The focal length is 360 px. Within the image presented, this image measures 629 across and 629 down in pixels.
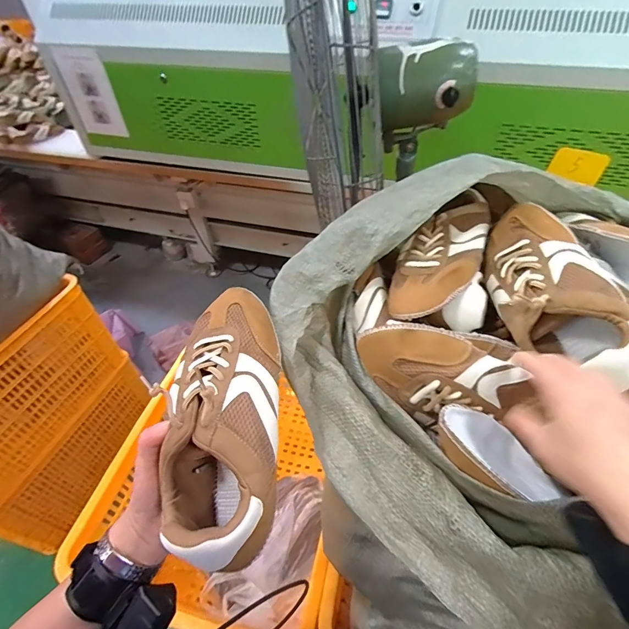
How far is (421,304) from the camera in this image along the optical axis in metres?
0.40

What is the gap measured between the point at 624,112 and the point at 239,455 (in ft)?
4.24

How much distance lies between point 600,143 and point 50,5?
5.990 ft

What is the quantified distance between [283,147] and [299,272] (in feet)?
3.63

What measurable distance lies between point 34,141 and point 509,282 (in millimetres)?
1828

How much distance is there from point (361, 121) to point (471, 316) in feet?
1.59

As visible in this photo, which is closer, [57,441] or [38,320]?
[38,320]

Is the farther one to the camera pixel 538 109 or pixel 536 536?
pixel 538 109

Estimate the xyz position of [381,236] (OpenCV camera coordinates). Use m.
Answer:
(0.081, -0.095, 0.433)

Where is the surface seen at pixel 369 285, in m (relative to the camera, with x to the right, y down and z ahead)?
(0.071, -0.038, 0.465)

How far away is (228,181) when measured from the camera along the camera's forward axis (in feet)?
5.25

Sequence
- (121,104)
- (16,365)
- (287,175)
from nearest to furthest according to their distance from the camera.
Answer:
(16,365)
(121,104)
(287,175)

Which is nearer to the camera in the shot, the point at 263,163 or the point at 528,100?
the point at 528,100

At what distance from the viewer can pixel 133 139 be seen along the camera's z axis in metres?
1.38

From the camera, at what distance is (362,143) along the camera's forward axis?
0.73 m

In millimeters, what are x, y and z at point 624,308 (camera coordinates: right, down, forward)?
(281, -5, 323)

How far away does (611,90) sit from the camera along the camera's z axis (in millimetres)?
937

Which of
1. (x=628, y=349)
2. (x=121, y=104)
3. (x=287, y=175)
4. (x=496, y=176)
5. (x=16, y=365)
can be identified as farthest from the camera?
(x=287, y=175)

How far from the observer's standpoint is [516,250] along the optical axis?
0.42 m

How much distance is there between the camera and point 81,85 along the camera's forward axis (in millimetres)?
1238

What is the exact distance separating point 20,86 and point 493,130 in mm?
2382

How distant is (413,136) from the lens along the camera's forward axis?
2.663 feet

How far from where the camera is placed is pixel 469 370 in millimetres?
331
